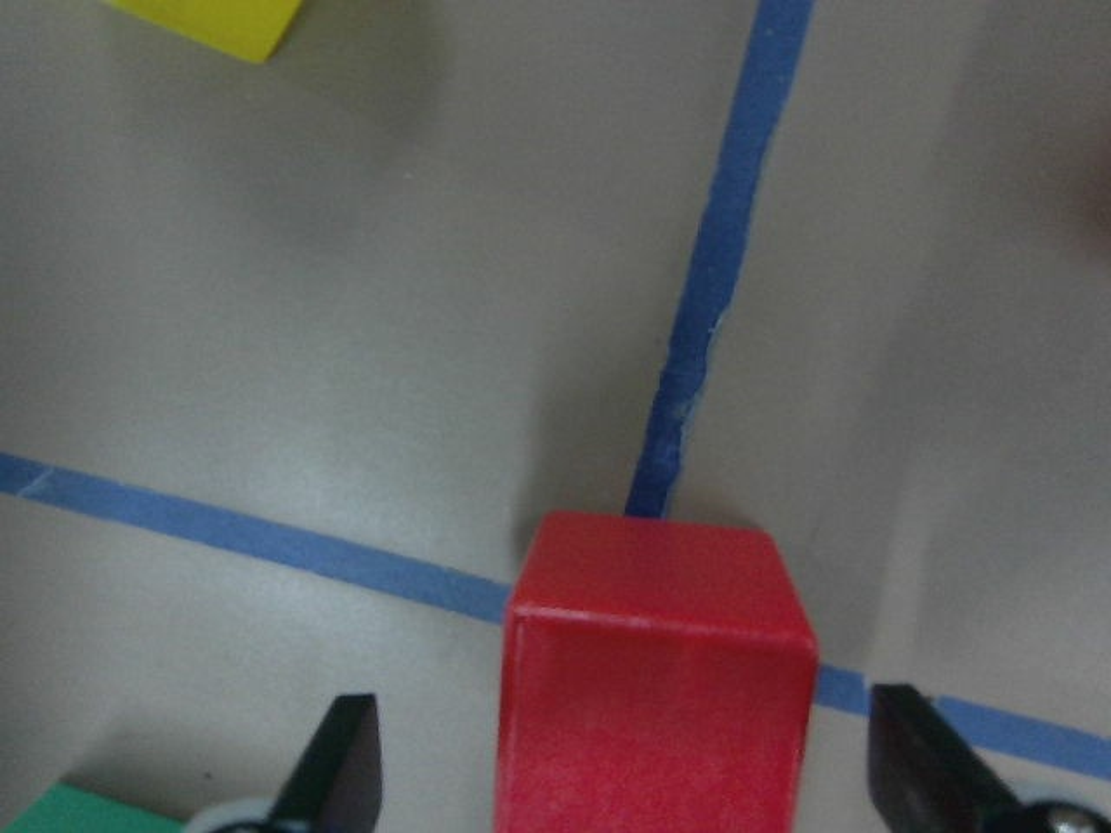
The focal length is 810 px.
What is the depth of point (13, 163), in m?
0.170
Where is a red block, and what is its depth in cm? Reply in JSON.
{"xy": [662, 667], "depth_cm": 12.8}
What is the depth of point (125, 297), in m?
0.174
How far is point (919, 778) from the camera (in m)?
0.126
